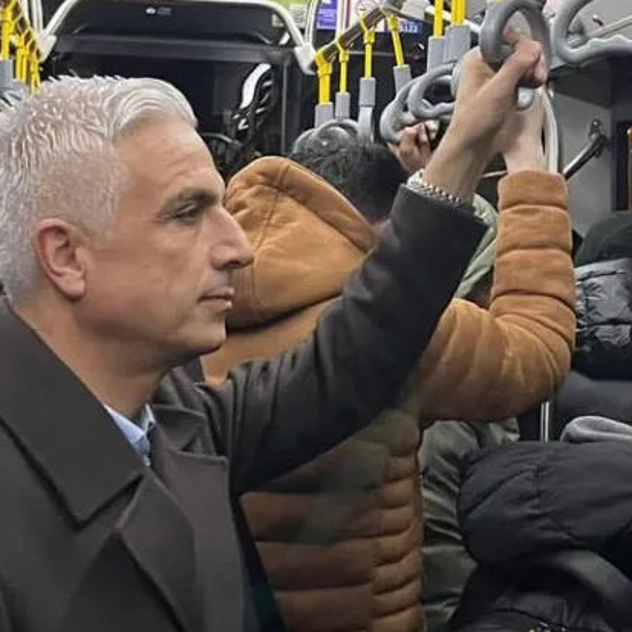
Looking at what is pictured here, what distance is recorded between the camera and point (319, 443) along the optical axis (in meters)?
1.80

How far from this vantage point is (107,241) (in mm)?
1459

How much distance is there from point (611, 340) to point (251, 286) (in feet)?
4.04

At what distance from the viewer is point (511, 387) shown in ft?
6.48

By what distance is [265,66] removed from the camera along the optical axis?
591 centimetres

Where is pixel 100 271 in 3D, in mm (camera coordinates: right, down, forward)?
(-239, -48, 1448)

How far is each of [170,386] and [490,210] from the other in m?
1.01

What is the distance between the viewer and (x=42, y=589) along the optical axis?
47.9 inches

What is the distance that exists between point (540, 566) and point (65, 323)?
0.82 m

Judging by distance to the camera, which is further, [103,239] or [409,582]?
[409,582]

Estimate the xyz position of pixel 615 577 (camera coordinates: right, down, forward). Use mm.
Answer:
(429, 374, 1823)

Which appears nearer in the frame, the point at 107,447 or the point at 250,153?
the point at 107,447

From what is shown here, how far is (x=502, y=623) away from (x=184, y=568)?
701 mm

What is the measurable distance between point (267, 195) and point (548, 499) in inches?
24.4

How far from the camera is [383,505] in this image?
73.8 inches

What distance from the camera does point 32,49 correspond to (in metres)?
4.49

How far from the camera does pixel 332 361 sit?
5.88 feet

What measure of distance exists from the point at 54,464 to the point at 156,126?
46 centimetres

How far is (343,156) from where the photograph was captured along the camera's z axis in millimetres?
2284

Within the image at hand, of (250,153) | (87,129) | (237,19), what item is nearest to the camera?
(87,129)

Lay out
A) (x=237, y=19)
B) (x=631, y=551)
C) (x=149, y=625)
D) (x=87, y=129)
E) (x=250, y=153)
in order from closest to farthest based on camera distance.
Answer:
(x=149, y=625), (x=87, y=129), (x=631, y=551), (x=250, y=153), (x=237, y=19)

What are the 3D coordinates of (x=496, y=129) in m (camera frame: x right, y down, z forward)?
(0.26, -0.27, 1.88)

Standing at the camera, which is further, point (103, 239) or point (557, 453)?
point (557, 453)
